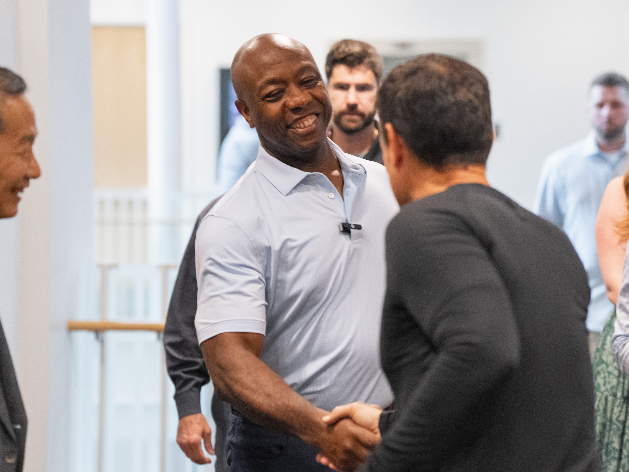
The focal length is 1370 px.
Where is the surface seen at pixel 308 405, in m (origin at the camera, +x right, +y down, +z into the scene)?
(-0.01, 0.30, 2.44)

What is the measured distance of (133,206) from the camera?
1461cm

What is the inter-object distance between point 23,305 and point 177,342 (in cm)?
113

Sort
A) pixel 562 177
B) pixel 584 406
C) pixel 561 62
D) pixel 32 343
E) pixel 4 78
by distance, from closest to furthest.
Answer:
pixel 584 406
pixel 4 78
pixel 32 343
pixel 562 177
pixel 561 62

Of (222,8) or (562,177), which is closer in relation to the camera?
(562,177)

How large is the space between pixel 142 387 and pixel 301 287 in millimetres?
3120

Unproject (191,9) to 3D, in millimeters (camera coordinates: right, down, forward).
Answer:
(-1260, -2322, 14065)

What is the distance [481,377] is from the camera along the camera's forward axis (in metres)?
1.69

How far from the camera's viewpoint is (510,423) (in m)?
1.81

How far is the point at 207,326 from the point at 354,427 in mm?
440

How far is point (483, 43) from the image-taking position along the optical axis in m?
13.6

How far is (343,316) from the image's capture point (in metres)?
2.68

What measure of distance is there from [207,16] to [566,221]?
796 centimetres

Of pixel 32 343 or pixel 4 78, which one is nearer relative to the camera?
pixel 4 78

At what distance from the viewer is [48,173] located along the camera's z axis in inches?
188

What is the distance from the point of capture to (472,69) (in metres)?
1.99

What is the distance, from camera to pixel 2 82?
2546mm

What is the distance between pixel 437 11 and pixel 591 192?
24.2ft

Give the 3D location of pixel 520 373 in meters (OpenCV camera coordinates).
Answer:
(0.27, 0.18, 1.81)

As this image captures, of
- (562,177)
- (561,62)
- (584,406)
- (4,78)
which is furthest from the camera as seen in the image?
(561,62)

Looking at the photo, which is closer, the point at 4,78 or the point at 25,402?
the point at 4,78

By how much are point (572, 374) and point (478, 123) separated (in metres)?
0.37

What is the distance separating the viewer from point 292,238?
266 centimetres
